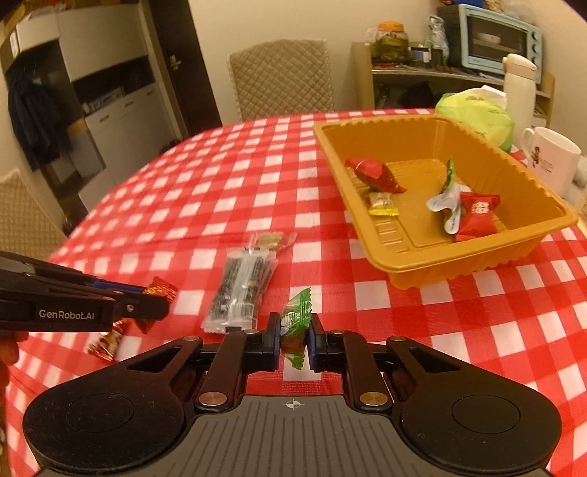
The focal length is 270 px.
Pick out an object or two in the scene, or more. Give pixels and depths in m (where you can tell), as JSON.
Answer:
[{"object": "orange tray", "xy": [445, 268]}, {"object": "green candy", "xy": [296, 325], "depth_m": 0.120}, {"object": "checked tablecloth", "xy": [220, 191], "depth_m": 0.386}, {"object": "long clear snack packet", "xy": [240, 290]}]

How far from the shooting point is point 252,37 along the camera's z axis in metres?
1.015

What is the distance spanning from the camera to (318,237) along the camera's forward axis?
0.912 feet

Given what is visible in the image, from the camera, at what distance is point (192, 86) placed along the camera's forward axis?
255.2 centimetres

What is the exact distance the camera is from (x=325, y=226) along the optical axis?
288mm

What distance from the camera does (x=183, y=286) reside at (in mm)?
261

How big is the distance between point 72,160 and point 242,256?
2567 millimetres

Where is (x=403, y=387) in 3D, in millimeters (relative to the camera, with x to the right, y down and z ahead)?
(32, 38, 68)

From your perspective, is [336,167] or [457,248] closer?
[457,248]

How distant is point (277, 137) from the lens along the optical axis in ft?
1.678

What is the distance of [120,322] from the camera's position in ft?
0.760

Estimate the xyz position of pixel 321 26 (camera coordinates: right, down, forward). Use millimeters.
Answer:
(133, -1066, 955)

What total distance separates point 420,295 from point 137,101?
2.986 m

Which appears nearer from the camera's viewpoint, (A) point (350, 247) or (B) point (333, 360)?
(B) point (333, 360)

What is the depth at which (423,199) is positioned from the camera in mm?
297

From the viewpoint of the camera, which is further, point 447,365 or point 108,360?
point 108,360

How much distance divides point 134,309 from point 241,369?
0.379 feet

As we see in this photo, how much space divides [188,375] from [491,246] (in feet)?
0.602
